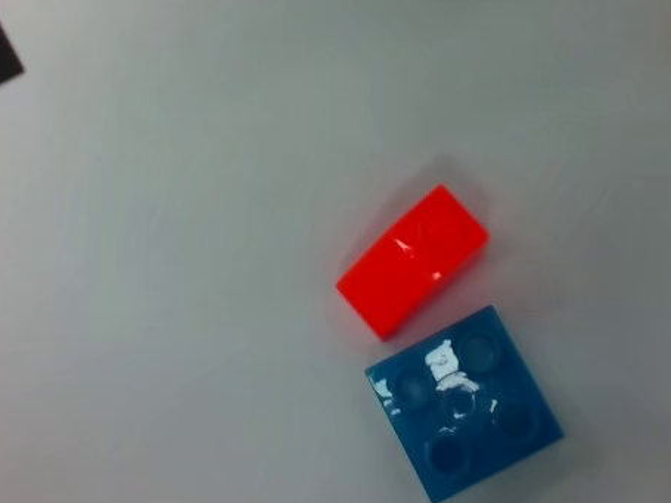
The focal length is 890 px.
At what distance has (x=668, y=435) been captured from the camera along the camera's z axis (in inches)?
7.43

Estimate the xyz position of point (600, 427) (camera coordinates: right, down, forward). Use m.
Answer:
(0.056, 0.037, 0.190)

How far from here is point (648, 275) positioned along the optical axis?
0.639ft

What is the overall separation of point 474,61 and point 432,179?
0.098 feet

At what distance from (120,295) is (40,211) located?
2.8cm

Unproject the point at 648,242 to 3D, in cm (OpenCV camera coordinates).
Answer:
(6.8, -0.2, 19.6)

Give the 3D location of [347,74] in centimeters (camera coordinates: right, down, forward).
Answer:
(0.3, -4.2, 20.9)

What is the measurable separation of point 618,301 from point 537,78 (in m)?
0.054

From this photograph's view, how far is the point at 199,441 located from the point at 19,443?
4.0cm

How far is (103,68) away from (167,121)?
21 mm

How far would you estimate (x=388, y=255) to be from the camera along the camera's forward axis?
0.187 m

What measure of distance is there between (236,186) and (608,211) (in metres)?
0.084

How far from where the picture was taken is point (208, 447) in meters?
0.196

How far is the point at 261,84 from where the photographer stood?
210mm

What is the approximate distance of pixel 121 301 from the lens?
204 mm

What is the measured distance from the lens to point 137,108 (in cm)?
21.2

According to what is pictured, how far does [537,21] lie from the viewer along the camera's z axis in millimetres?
207

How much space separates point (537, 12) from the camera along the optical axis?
0.207m
